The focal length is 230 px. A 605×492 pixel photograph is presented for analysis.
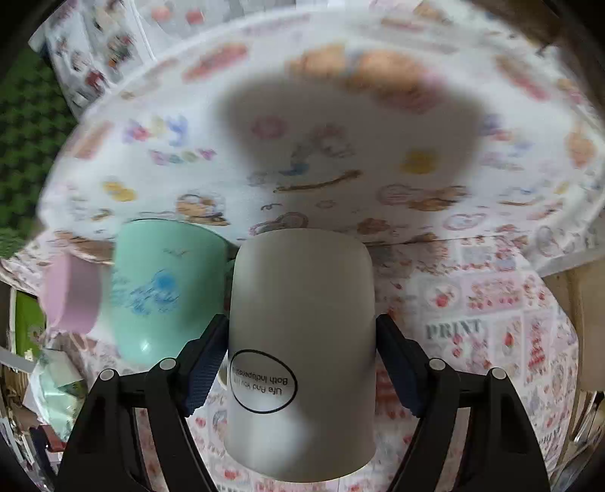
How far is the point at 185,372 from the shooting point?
2.70 inches

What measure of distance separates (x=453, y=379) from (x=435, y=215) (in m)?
0.107

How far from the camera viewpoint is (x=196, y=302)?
133 millimetres

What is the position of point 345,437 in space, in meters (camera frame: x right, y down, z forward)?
(0.018, 0.075, 0.073)

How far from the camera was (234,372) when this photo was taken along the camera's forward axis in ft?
0.299

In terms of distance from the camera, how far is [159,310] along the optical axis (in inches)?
4.52

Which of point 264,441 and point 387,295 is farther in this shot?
point 387,295

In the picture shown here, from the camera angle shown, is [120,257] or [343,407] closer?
[343,407]

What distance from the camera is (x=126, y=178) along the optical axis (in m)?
0.082

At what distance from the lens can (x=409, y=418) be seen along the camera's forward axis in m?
0.132

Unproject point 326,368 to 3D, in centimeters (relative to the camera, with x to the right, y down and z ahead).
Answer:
(0.9, 4.3, 8.1)

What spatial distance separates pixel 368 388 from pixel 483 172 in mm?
116

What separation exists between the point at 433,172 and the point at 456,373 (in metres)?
0.085

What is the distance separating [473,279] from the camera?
0.158m

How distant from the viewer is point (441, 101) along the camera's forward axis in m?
0.053

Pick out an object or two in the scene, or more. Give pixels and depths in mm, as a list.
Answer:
- white mug (303, 341): 84 mm

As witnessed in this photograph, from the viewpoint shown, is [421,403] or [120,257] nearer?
[421,403]

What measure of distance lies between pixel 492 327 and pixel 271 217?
0.649 feet
